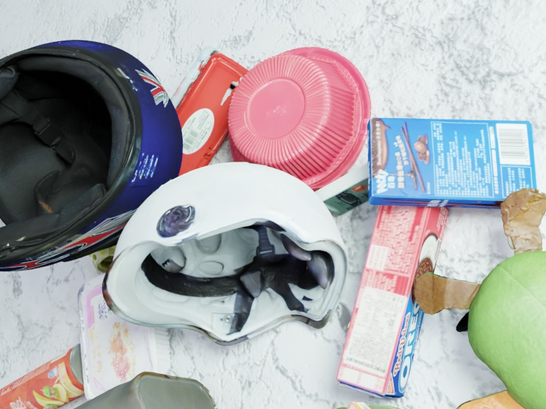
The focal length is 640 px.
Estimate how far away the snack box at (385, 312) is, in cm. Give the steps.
Opposite edges: (415, 207), (369, 393)
Physical span ≈ 19.7 cm
Span in pixels = √((415 - 369)² + (393 - 207)²) = 192 px
Distance from the camera = focal length × physical span / span in pixels = 640 × 19.7 / 192 = 65.7 cm
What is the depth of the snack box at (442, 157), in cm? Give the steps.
Opposite edges: (368, 160), (534, 165)
Physical span ≈ 16.1 cm
Span in pixels = √((534 - 368)² + (165 - 160)²) = 166 px
Distance from the camera = focal length × physical span / span in pixels = 640 × 16.1 / 166 = 62.1 cm
